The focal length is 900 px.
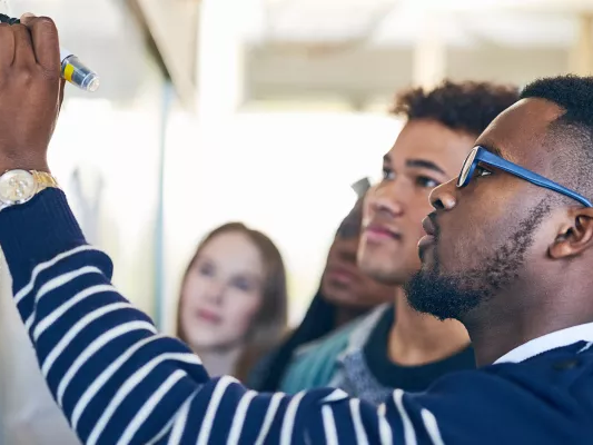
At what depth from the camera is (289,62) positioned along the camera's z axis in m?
5.63

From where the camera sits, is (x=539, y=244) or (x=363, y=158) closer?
(x=539, y=244)

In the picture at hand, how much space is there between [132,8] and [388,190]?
1.84ft

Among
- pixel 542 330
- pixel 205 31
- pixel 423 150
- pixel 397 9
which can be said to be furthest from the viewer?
pixel 397 9

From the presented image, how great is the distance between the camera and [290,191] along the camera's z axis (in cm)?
258

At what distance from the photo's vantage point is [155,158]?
6.60 ft

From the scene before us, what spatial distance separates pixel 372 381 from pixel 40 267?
820 millimetres

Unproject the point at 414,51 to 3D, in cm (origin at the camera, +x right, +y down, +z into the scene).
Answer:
(70, -101, 534)

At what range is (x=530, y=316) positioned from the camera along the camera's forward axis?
0.98 meters

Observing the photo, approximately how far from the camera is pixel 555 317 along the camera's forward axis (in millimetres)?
970

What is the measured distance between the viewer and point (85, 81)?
85 centimetres

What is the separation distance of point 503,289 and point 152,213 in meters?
1.21

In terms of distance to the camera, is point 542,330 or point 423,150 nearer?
point 542,330

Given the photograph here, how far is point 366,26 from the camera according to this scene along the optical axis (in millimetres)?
4561

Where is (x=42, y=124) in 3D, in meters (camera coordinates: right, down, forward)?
(-0.24, -0.09, 0.86)

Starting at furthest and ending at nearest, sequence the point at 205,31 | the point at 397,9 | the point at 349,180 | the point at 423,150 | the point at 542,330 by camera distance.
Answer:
1. the point at 397,9
2. the point at 205,31
3. the point at 349,180
4. the point at 423,150
5. the point at 542,330

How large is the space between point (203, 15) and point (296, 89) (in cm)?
332

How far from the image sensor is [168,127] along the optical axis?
2.15 m

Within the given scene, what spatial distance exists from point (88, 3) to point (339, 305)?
37.5 inches

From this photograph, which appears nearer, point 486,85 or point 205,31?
point 486,85

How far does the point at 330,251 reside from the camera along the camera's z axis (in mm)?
1956

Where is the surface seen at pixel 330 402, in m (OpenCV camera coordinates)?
(0.03, 0.17, 0.86)

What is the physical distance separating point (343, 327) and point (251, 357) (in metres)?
0.25
